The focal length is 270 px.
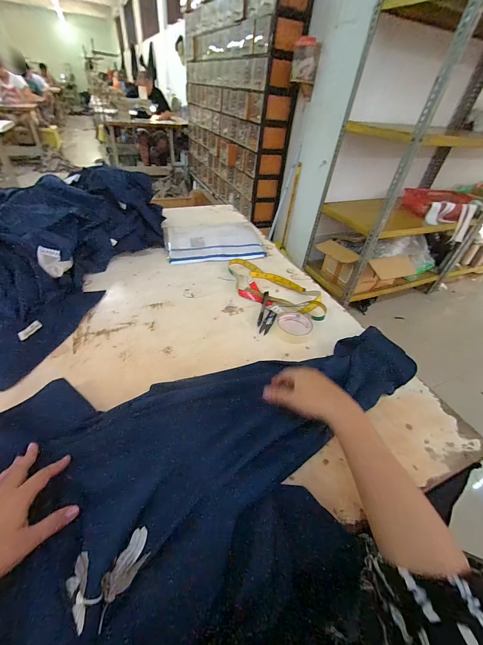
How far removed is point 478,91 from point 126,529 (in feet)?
8.709

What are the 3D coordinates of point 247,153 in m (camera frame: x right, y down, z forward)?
(0.044, -1.311, 2.078)

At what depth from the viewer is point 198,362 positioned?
0.532 m

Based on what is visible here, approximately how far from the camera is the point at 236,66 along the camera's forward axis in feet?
6.423

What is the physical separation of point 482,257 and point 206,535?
2.794m

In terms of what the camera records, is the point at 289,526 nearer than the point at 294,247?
Yes

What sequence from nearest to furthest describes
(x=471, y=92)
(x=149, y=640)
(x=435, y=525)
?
1. (x=149, y=640)
2. (x=435, y=525)
3. (x=471, y=92)

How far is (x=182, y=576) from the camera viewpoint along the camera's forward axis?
0.297m

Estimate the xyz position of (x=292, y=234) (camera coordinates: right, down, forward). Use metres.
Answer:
(0.404, -0.693, 2.109)

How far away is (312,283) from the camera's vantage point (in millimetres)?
759

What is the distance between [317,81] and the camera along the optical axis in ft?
5.275

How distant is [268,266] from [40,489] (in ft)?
2.333

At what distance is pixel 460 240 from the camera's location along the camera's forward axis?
181.1 cm

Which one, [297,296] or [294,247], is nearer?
[297,296]

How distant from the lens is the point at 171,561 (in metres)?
0.301

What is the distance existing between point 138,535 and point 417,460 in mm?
407

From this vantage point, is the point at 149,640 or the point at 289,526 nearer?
the point at 149,640

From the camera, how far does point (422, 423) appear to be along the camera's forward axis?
0.466 m

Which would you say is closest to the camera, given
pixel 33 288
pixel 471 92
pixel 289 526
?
pixel 289 526

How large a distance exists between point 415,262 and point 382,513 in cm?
191.3

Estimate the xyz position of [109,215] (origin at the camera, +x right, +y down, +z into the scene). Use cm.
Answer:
(-39.2, -32.0, 79.8)

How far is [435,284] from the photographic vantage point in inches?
81.53

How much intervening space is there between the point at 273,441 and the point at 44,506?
29.0cm
